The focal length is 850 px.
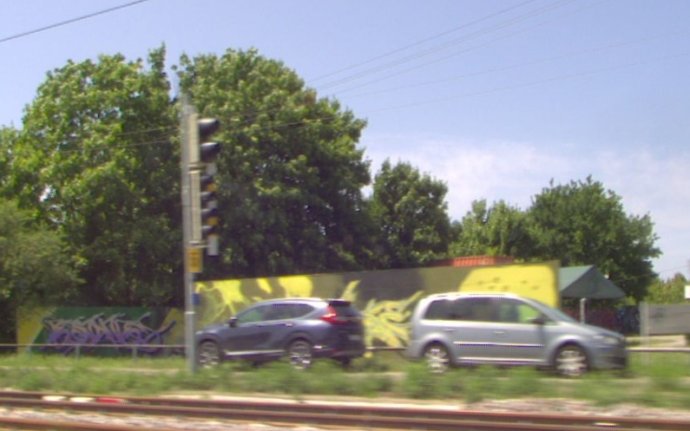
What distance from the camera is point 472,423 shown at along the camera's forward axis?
8.42 meters

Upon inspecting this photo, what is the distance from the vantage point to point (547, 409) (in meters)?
10.2

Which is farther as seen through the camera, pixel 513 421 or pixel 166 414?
pixel 166 414

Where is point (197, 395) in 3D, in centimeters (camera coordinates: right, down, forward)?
(-228, 266, 1281)

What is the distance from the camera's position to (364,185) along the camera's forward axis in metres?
50.6

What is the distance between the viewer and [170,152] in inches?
1670

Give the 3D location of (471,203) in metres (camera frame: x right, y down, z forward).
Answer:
(10.43, -0.86, 71.90)

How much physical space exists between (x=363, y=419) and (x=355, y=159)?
34.8 m

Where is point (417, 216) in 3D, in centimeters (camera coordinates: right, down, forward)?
(439, 13, 5265)

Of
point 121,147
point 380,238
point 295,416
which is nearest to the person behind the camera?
point 295,416

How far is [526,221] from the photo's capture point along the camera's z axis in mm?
71084

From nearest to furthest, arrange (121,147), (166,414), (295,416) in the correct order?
(295,416)
(166,414)
(121,147)

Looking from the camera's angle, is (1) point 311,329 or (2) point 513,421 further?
(1) point 311,329

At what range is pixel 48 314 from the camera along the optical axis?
35.7 m

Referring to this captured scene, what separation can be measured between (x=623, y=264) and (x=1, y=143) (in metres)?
49.6

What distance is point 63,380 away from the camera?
14808mm

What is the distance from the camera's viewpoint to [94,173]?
121ft

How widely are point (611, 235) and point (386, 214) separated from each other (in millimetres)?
25726

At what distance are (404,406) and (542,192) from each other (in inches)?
2575

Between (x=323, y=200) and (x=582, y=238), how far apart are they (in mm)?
32448

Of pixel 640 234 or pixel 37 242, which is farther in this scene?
pixel 640 234

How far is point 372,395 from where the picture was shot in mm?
11926

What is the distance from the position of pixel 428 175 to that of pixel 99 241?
907 inches
